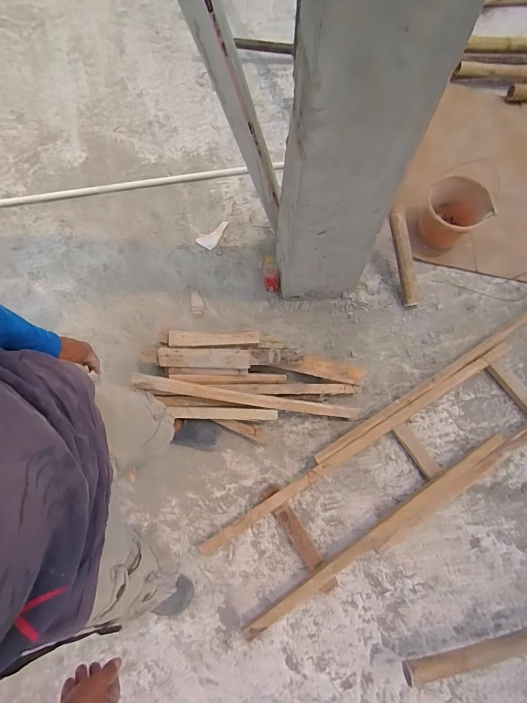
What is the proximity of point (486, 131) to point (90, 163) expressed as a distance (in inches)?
74.02

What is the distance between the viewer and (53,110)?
1.91 metres

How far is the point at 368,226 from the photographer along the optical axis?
1.13 m

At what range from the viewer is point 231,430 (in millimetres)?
1297

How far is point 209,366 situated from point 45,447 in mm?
922

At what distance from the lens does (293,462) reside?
4.303 feet

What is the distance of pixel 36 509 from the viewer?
0.33 m

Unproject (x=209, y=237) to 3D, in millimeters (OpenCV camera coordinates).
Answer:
(-230, -490, 1621)

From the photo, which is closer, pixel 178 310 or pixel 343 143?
pixel 343 143

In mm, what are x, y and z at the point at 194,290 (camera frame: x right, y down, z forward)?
(-281, -247, 1535)

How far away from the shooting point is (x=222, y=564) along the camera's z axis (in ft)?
3.86

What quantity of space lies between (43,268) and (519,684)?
2.15 metres

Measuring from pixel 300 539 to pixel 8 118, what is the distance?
2.27m

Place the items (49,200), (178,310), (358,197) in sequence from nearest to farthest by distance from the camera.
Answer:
(358,197)
(178,310)
(49,200)

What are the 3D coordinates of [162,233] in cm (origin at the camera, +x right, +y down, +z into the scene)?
(-44.3, -51.6, 165.2)

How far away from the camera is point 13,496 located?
29.5 centimetres

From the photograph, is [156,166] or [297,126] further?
[156,166]

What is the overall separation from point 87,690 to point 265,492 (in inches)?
31.06

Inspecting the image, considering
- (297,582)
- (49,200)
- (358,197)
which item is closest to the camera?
(358,197)

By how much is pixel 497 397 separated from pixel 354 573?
830mm

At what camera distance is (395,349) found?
149.8 centimetres

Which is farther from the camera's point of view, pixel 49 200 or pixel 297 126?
pixel 49 200

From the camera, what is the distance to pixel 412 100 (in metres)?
0.79
